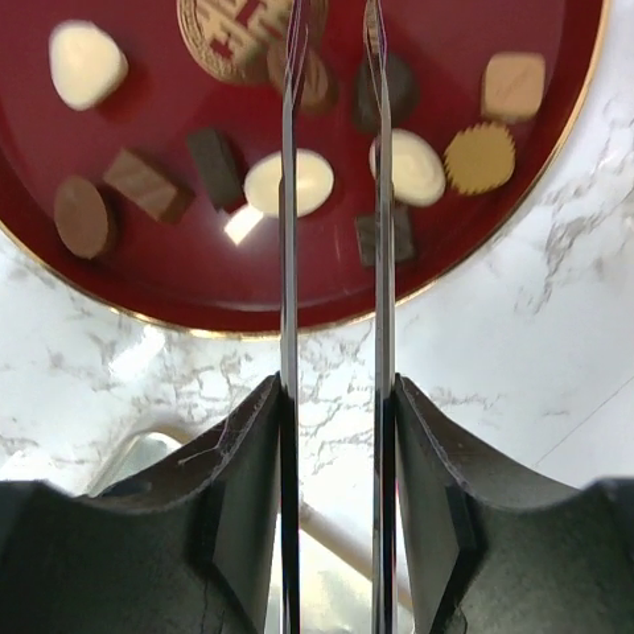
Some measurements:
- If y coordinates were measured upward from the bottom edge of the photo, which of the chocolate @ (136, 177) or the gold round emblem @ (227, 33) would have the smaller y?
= the chocolate
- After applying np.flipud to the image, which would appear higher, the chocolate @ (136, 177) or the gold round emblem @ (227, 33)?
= the chocolate
